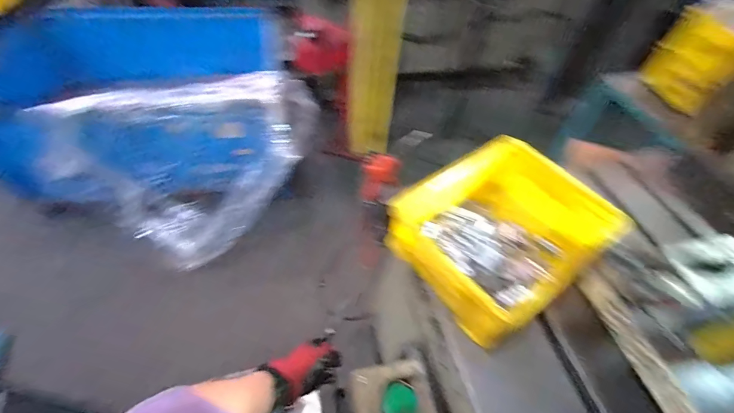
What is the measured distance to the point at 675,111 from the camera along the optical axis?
1.184 meters

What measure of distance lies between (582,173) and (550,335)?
68.7 centimetres

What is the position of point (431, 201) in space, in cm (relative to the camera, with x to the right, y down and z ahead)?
(12.5, -1.0, 66.7)

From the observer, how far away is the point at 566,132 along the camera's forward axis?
1.713 metres

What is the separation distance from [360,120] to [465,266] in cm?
34.4

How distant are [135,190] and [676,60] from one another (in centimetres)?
229.3

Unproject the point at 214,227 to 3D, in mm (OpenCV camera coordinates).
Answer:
(-764, 106, 1709)

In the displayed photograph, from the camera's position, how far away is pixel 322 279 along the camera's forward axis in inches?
72.43

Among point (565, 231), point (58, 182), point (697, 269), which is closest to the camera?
point (697, 269)

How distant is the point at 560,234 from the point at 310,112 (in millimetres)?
1450

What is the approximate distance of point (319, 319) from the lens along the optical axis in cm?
180.0

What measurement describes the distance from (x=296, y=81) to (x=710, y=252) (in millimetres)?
1577

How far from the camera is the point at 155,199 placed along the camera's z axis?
1695 mm

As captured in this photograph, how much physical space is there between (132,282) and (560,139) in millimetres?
2250

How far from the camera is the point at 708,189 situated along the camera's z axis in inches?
33.42

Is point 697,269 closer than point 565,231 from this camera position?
Yes

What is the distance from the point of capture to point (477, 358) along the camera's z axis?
56.6 cm

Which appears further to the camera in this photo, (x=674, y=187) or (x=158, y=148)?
(x=158, y=148)

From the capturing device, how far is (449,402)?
0.621 metres

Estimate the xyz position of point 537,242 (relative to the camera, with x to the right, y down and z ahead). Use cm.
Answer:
(33.3, 7.0, 67.0)

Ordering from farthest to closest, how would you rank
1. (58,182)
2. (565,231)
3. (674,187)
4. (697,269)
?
(58,182), (674,187), (565,231), (697,269)

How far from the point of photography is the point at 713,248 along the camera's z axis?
53.8cm
